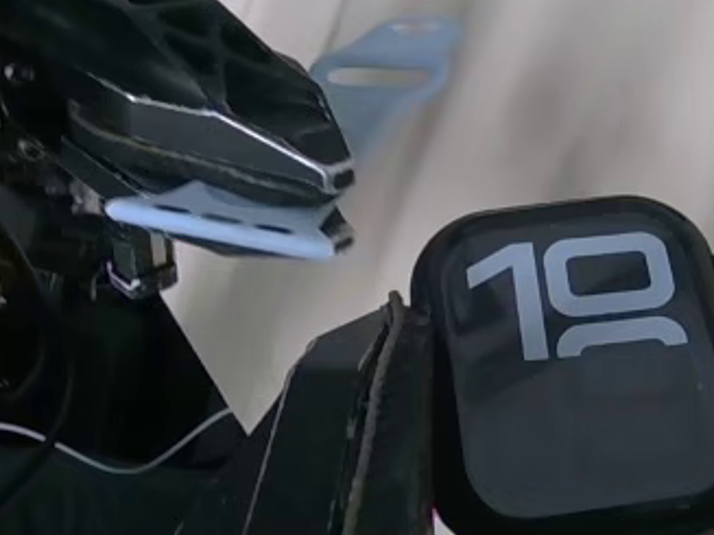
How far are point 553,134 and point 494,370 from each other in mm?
138

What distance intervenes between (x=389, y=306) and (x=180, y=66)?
4.2cm

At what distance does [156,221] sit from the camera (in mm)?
117

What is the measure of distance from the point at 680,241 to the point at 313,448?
53 millimetres

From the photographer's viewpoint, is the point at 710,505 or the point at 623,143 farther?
the point at 623,143

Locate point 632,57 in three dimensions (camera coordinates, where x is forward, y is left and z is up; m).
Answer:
(0.198, -0.067, 0.051)

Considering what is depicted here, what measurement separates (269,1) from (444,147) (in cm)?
16.7

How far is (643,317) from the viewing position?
9.2cm

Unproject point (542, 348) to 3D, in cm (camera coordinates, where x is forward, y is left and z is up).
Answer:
(9.3, -2.1, -0.9)

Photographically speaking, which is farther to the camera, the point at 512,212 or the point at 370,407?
the point at 512,212

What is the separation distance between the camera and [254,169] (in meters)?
0.109

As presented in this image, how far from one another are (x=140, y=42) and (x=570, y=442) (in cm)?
7.5

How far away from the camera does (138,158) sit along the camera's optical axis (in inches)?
4.67

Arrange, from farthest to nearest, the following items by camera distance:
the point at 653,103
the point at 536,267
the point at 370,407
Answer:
the point at 653,103
the point at 536,267
the point at 370,407

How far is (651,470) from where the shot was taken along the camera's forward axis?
0.083 m

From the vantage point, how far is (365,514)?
63 mm

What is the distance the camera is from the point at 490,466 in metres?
0.087

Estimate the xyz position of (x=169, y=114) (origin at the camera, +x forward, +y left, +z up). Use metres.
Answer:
(0.110, 0.023, 0.019)

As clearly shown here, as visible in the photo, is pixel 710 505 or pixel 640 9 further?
pixel 640 9

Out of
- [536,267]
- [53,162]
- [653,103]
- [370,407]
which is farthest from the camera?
[653,103]

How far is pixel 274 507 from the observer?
64 mm

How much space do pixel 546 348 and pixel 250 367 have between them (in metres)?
0.252

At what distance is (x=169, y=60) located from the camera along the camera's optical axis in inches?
4.43
